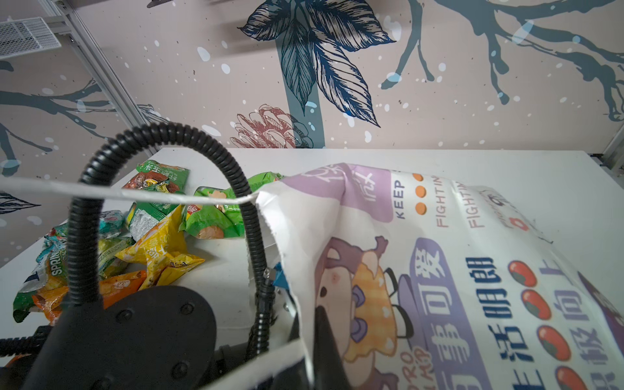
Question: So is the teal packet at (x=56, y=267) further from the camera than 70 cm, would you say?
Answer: No.

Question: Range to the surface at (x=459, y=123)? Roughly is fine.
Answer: 47 cm.

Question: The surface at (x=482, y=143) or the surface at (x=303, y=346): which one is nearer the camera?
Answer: The surface at (x=303, y=346).

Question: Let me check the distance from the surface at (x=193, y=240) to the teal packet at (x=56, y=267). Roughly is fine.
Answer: 19 cm.

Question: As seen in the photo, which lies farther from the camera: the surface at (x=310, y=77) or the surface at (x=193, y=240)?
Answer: The surface at (x=310, y=77).

